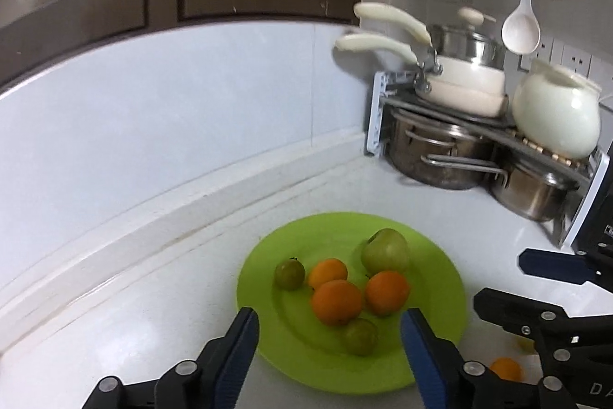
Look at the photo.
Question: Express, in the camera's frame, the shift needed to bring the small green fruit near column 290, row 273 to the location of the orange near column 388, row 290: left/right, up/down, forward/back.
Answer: right 0.087 m, then down 0.011 m, then back 0.028 m

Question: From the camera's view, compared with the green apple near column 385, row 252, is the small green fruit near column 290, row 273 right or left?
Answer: left

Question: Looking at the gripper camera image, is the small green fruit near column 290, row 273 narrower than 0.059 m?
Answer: yes

